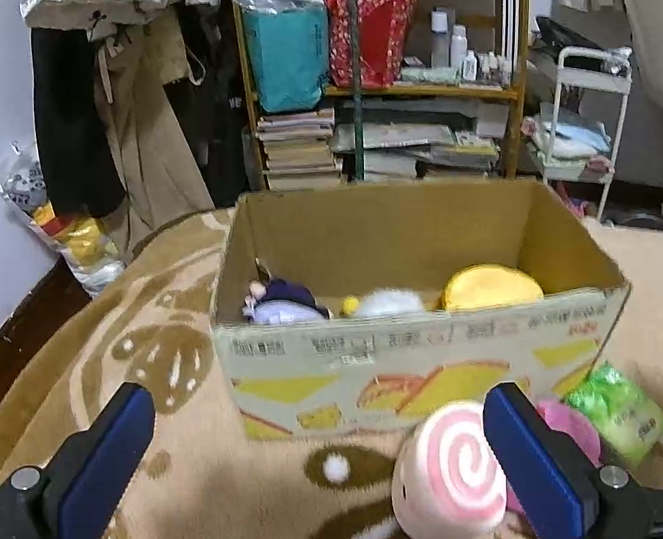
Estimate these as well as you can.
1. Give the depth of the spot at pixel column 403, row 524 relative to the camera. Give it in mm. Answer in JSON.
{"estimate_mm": 212}
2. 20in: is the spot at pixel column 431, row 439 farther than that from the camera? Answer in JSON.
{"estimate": false}
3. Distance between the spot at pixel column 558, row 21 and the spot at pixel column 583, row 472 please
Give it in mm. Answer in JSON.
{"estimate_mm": 1351}
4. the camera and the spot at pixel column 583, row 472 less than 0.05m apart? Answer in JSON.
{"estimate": false}
